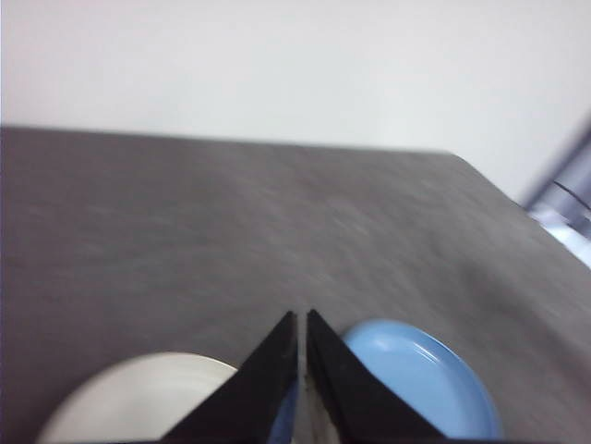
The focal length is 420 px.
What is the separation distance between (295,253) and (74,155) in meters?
0.358

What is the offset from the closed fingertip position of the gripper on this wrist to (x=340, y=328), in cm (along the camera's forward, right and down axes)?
(42.0, 4.8, 10.8)

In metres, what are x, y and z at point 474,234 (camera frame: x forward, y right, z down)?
(0.877, 0.358, 0.025)

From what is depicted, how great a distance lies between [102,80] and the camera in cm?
64.0

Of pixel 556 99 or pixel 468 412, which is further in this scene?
pixel 556 99

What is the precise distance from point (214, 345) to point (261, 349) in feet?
1.273

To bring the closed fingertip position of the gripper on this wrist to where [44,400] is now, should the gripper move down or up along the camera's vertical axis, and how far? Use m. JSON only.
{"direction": "down", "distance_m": 0.124}

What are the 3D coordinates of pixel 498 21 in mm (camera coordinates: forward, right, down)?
(906, 421, -431)

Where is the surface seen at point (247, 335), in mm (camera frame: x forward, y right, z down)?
(485, -64, 130)

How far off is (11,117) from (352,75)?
1.934ft

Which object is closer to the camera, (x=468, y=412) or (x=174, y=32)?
(x=468, y=412)

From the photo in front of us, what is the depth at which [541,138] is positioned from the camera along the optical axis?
4.327 ft

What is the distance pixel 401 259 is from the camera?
715mm

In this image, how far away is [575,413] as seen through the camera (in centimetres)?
57.6

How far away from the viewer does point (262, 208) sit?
2.253 feet

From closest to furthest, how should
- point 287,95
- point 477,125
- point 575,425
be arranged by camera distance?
point 575,425 < point 287,95 < point 477,125

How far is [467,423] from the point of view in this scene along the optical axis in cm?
49.0

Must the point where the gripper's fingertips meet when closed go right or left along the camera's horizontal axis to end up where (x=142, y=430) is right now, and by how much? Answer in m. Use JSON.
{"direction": "left", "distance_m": 0.142}

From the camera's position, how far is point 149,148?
704 millimetres

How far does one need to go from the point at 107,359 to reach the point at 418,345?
372mm

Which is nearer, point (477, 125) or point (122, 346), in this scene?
point (122, 346)

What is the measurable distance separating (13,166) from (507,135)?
119.9 centimetres

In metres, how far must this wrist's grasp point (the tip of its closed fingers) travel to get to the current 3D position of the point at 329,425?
0.042

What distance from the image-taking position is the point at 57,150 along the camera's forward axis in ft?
2.027

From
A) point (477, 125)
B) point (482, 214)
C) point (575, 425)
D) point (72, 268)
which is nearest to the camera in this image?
point (72, 268)

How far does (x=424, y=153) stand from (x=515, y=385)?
0.698m

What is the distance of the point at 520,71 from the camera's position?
3.461ft
